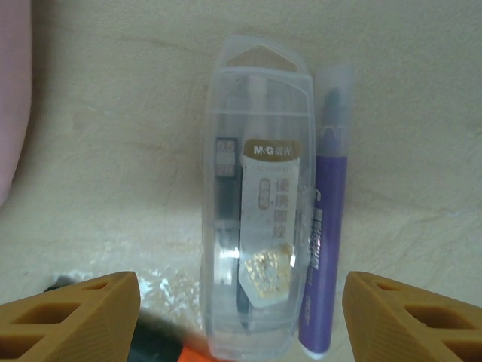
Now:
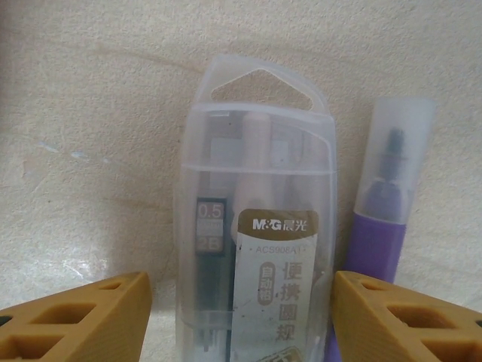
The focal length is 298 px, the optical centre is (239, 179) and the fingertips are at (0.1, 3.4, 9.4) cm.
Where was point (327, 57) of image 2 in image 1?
[281, 36]
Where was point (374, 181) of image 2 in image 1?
[326, 128]
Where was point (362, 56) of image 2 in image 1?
[307, 33]
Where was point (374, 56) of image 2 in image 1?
[316, 33]
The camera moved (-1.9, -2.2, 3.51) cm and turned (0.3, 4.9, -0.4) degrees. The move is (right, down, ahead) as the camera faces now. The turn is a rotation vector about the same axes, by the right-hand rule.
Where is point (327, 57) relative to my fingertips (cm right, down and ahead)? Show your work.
Match in image 1: (281, 36)
Lens distortion: small
Without the rotation = (281, 36) rotated by (-0.3, -4.9, 0.4) degrees = (256, 39)
Parallax in x = 256 - 327 = -71 px
Pixels from centre = 256 - 239 = 17 px
Depth = (focal length * move right - pixels from centre * move ahead) / parallax = (298 * (-1.9) - 17 * 3.51) / (-71) = (-566.2 - 59.67) / (-71) = -625.87 / (-71) = 8.8 cm
Right of the camera = (x - centre x) * depth / focal length = (327 - 239) * 8.8 / 298 = 2.6 cm
Down from the camera = (y - centre y) * depth / focal length = (57 - 179) * 8.8 / 298 = -3.6 cm
From the fingertips = (right, down, depth) - fingertips = (2.6, -3.6, 8.8) - (0.1, 3.4, 9.4) = (2.5, -7.0, -0.6) cm
Would closing now pinch that exact spot? no
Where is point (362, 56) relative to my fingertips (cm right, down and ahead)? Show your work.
Match in image 1: (307, 33)
Lens distortion: small
Without the rotation = (307, 33) rotated by (-0.3, -4.9, 0.4) degrees = (281, 38)
Parallax in x = 281 - 362 = -81 px
Pixels from centre = 281 - 239 = 42 px
Depth = (focal length * move right - pixels from centre * move ahead) / parallax = (298 * (-1.9) - 42 * 3.51) / (-81) = (-566.2 - 147.42) / (-81) = -713.62 / (-81) = 8.8 cm
Right of the camera = (x - centre x) * depth / focal length = (362 - 239) * 8.8 / 298 = 3.6 cm
Down from the camera = (y - centre y) * depth / focal length = (56 - 179) * 8.8 / 298 = -3.6 cm
From the fingertips = (right, down, depth) - fingertips = (3.6, -3.6, 8.8) - (0.1, 3.4, 9.4) = (3.5, -7.0, -0.6) cm
Would closing now pinch that exact spot? no
